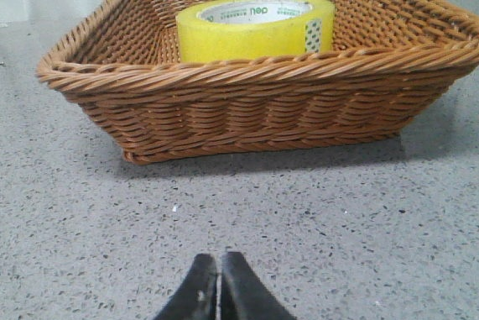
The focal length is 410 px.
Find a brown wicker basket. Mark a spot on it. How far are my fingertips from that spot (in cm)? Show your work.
Where the fingertips would meet: pixel (213, 302), depth: about 11.6 cm
Brown wicker basket: pixel (402, 50), depth: about 19.9 cm
Forward = object depth - fingertip depth = 19.9 - 11.6 = 8.3 cm
Right of the fingertips: about 8.9 cm
Down from the fingertips: about -9.7 cm
Distance = sqrt(forward^2 + right^2 + down^2) = sqrt(8.3^2 + 8.9^2 + (-9.7)^2) = 15.6 cm
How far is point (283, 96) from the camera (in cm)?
21.4
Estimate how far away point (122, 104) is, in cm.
21.2
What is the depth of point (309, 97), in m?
0.21
